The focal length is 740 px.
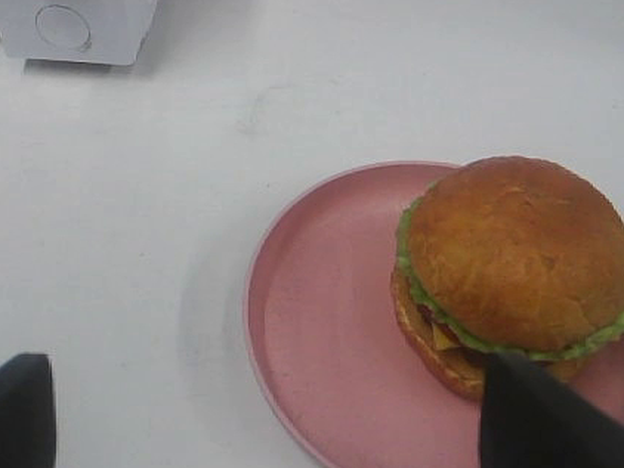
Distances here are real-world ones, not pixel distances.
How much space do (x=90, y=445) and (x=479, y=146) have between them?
1.028 ft

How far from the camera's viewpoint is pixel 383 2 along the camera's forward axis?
1.994 feet

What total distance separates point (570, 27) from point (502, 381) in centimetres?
55.1

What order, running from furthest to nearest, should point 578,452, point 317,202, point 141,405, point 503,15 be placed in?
1. point 503,15
2. point 317,202
3. point 141,405
4. point 578,452

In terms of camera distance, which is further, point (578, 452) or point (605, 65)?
point (605, 65)

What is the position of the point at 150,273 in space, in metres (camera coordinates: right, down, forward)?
(-0.094, 0.023, 0.427)

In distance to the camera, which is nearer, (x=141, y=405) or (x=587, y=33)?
(x=141, y=405)

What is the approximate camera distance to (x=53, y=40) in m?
0.498

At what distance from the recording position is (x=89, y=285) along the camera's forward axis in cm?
41.9

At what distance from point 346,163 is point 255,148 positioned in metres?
0.063

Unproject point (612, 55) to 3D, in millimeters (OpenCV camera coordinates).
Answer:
(230, -138, 582)

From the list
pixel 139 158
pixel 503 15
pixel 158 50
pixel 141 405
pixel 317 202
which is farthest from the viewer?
pixel 503 15

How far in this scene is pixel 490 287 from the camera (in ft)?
1.103

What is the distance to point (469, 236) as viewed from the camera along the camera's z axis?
34.4 centimetres

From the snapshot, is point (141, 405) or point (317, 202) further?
point (317, 202)

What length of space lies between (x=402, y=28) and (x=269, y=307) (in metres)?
0.287

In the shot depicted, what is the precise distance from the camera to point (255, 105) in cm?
52.2

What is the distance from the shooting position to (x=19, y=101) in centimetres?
50.9

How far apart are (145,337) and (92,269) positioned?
0.057 metres

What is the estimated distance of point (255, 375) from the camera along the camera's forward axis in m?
0.392

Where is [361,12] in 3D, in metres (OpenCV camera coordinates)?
(0.040, -0.180, 0.597)

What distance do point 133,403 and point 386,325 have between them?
141mm

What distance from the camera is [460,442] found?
37.3cm
